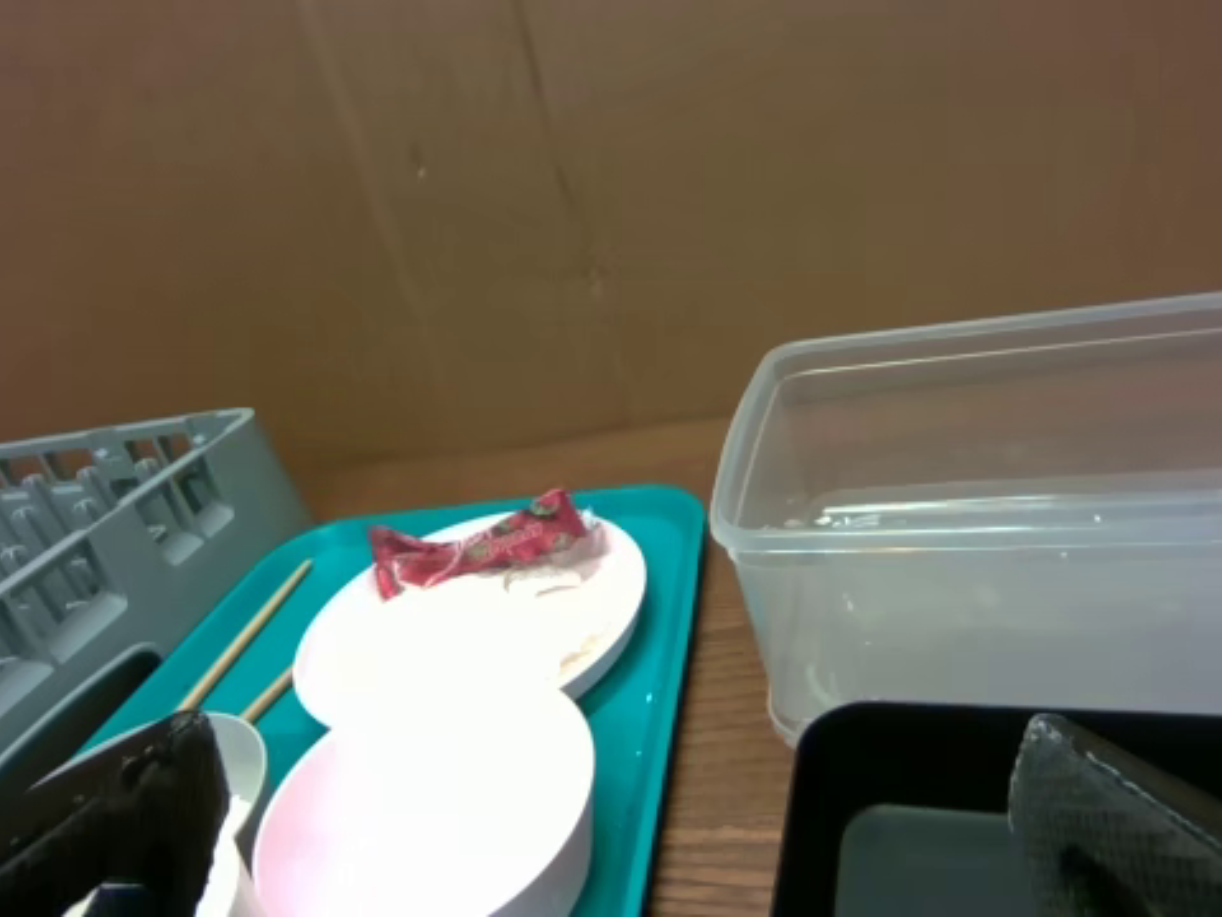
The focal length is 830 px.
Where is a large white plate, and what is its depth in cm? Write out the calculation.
Position in the image: (454, 638)
Edges: (294, 670), (641, 597)
Apparent size = √((641 - 294)² + (670 - 597)²) = 355 px
Actual size ≈ 17.9 cm
Distance from the camera = focal length × actual size / apparent size = 830 × 17.9 / 355 = 41.9 cm
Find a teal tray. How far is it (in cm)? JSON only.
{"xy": [630, 704], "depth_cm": 36.7}
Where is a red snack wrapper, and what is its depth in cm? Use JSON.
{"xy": [413, 561], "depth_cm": 47.2}
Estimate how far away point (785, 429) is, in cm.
41.7
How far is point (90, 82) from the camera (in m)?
0.58
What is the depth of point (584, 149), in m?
0.55
